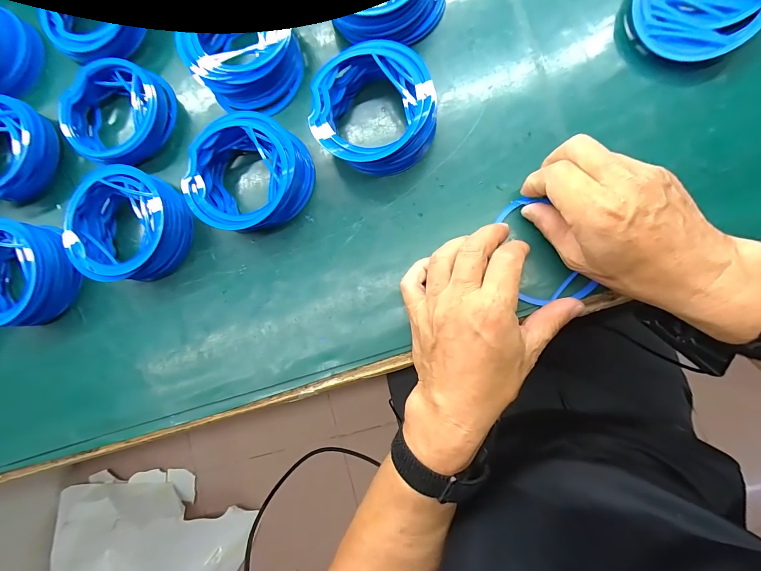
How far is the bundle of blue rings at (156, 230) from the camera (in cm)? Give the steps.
Opposite edges: (63, 223), (192, 223)
Physical size ≈ 12.0 cm
Size in the image = 192 − 63 = 129 px
Focal length ≈ 340 px
Distance = focal length × physical size ÷ size in the image = 340 × 12.0 ÷ 129 = 31.6 cm
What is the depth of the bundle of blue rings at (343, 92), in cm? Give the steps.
Opposite edges: (377, 39), (378, 176)
Physical size ≈ 11.7 cm
Size in the image = √((378 − 377)² + (176 − 39)²) = 137 px
Distance = focal length × physical size ÷ size in the image = 340 × 11.7 ÷ 137 = 29.0 cm
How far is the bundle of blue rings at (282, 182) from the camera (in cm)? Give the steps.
Opposite edges: (181, 182), (314, 182)
Physical size ≈ 12.0 cm
Size in the image = 314 − 181 = 133 px
Distance = focal length × physical size ÷ size in the image = 340 × 12.0 ÷ 133 = 30.7 cm
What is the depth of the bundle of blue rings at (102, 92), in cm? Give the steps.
Opposite edges: (58, 112), (178, 112)
Physical size ≈ 11.8 cm
Size in the image = 178 − 58 = 120 px
Distance = focal length × physical size ÷ size in the image = 340 × 11.8 ÷ 120 = 33.4 cm
